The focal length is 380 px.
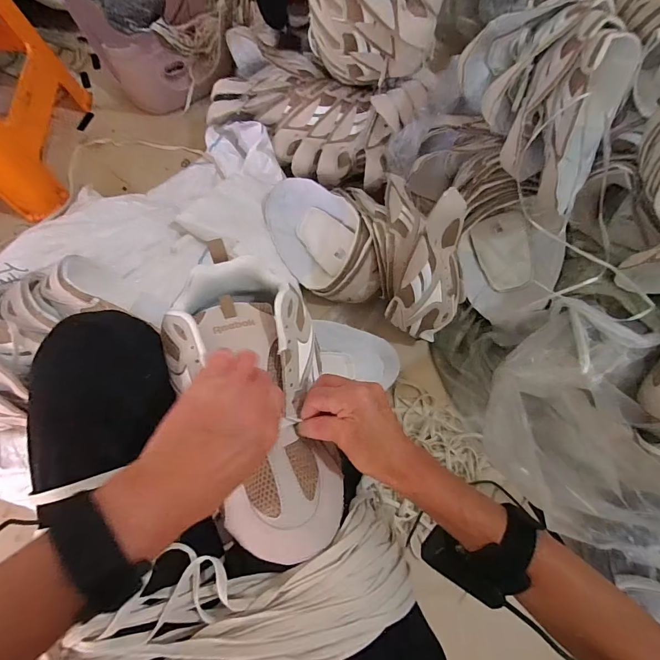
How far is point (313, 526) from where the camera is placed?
0.298 meters

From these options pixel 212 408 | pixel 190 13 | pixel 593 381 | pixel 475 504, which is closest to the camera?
pixel 212 408

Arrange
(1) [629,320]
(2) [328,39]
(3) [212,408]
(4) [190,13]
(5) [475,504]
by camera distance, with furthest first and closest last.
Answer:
(4) [190,13]
(2) [328,39]
(1) [629,320]
(5) [475,504]
(3) [212,408]

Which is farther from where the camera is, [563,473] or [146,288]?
[146,288]

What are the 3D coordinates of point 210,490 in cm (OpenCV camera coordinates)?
(-7.1, 9.5, 22.2)

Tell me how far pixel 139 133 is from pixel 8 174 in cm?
28.3

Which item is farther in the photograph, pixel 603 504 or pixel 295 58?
pixel 295 58

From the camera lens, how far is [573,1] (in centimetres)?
55.9

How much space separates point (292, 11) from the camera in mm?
864

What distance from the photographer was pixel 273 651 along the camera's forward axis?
0.274 m

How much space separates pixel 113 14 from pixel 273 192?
27.78 inches

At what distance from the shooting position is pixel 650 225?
58.7cm

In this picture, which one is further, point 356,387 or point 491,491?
point 491,491

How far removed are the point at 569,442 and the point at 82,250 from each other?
0.857 m

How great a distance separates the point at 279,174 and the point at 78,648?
771 millimetres

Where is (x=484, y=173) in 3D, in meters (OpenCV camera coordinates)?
(0.276, -0.279, 0.670)

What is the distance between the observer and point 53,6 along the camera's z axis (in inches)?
36.71

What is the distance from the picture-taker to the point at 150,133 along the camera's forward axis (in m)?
0.880

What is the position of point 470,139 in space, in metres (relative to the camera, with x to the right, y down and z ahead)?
(0.273, -0.370, 0.730)

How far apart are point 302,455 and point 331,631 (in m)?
0.128

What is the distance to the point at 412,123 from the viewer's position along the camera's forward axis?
72.0 centimetres

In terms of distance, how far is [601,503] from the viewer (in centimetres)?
51.3

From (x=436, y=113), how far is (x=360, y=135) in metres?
0.149
